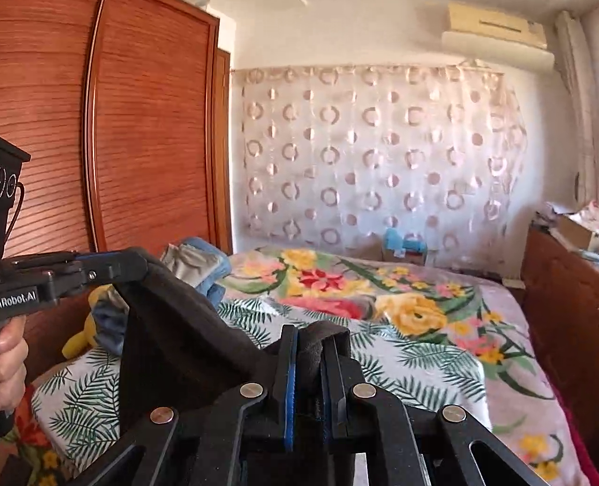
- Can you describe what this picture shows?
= Black grippers hold up a dark garment in front of a bed with floral and leaf-patterned covers, in a bedroom with a wooden wardrobe and a patterned curtain.
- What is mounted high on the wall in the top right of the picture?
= It is an air conditioner.
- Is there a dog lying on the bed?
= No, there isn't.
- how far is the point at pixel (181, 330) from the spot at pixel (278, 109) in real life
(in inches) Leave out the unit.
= 88
